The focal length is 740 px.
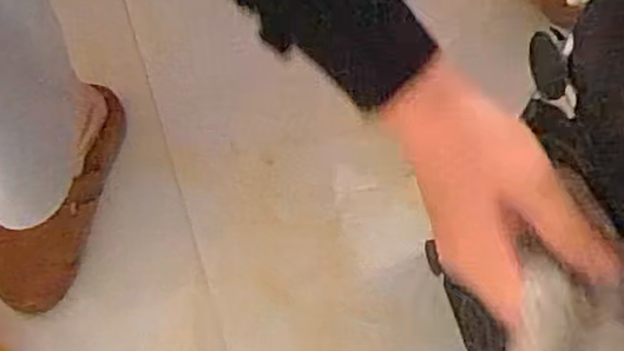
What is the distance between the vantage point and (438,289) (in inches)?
28.85

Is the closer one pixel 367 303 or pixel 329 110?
pixel 367 303

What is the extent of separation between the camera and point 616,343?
0.352m

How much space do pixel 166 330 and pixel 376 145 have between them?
295mm

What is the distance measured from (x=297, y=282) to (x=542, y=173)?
1.418ft

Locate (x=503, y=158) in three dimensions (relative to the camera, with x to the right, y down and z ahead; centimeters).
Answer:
(9.0, -0.7, 36.7)

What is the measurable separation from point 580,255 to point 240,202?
0.484m

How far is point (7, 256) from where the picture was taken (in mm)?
717

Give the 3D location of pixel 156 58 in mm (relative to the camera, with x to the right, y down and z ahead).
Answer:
(-178, -132, 841)

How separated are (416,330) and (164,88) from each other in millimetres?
380

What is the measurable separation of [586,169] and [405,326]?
0.374m

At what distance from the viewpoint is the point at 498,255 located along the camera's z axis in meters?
0.362

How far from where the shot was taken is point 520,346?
35.7cm

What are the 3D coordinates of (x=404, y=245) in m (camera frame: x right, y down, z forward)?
(0.093, 0.073, 0.764)

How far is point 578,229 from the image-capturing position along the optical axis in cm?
36.0

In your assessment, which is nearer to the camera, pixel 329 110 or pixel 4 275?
pixel 4 275

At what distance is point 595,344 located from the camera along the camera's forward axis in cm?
35.3

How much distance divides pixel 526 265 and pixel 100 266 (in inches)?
20.16

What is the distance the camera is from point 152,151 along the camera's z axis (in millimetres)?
797

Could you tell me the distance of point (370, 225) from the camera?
777 mm
